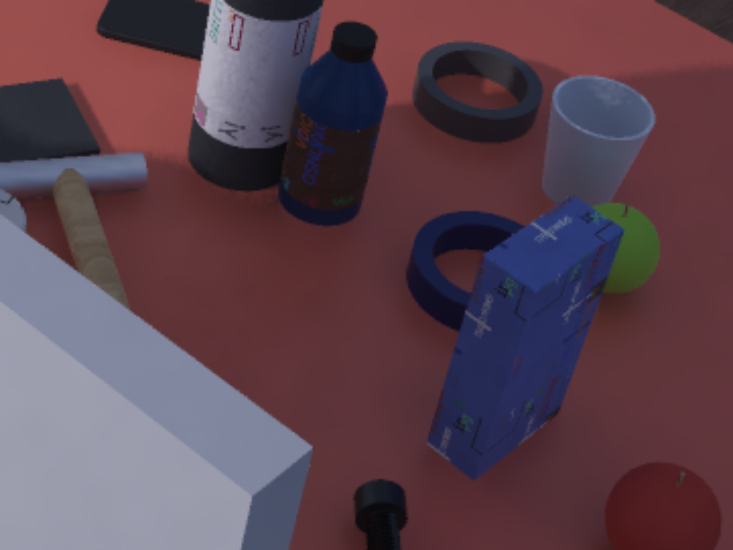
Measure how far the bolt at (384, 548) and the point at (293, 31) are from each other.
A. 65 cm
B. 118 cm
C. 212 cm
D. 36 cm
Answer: D
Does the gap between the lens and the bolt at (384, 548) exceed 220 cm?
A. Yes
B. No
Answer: B
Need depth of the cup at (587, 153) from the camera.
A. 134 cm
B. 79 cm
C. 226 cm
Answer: A
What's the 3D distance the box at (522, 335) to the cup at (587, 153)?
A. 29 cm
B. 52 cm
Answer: A
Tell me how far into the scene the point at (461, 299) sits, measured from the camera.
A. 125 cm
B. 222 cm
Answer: A
